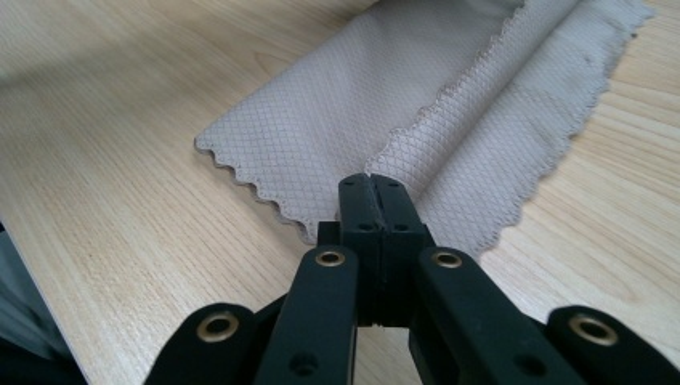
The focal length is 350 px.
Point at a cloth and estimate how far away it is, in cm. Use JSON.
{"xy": [499, 95], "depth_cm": 16.7}
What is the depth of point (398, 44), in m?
0.192
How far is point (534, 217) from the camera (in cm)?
13.1
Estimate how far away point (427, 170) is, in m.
0.125
